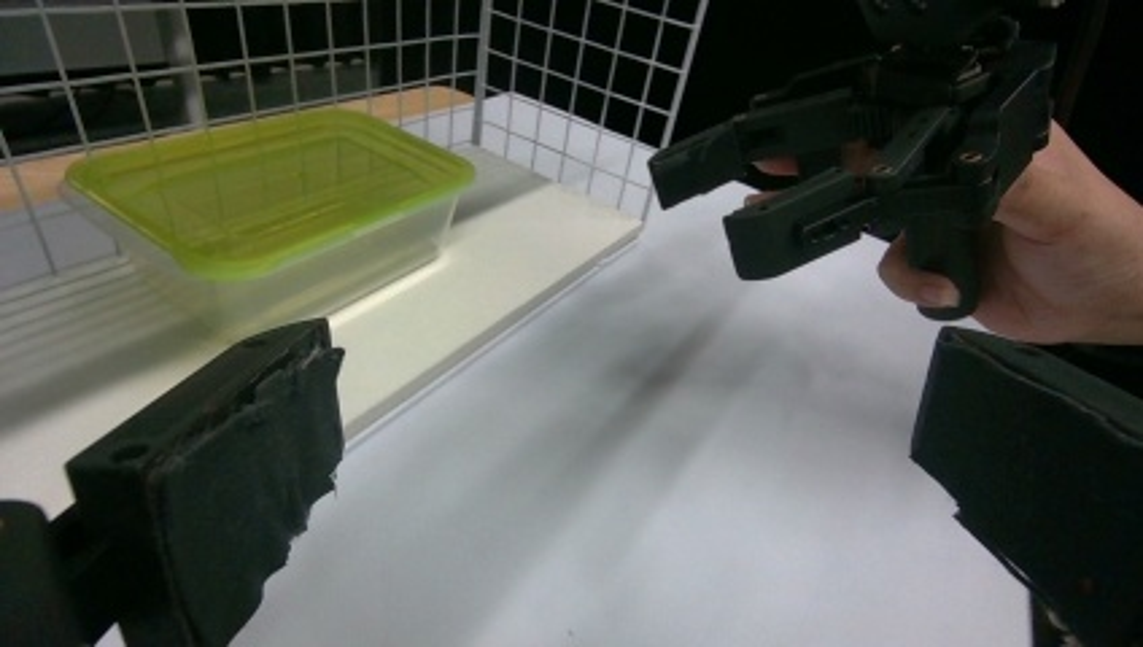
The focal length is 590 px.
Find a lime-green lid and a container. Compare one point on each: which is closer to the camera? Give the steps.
Lime-green lid: at (243, 195), depth ≈ 29.1 cm
Container: at (300, 238), depth ≈ 22.8 cm
Comparison: 22.8 < 29.1
Closer to the camera: container
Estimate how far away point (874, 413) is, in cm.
31.6
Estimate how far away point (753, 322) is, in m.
0.363
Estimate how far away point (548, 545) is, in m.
0.217
